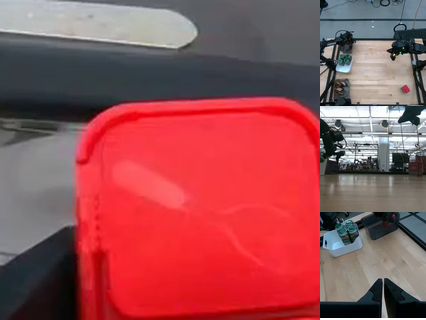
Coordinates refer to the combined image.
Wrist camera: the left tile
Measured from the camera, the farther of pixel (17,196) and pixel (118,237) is pixel (17,196).
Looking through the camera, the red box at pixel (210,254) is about 81 mm away.
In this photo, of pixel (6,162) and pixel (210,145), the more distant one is pixel (6,162).
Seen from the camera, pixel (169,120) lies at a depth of 89 mm.
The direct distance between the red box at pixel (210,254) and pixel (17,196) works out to 91 mm.
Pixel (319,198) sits 85 mm from the camera.
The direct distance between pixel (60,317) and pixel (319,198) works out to 51 mm.
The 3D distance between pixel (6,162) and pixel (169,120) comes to 86 mm.
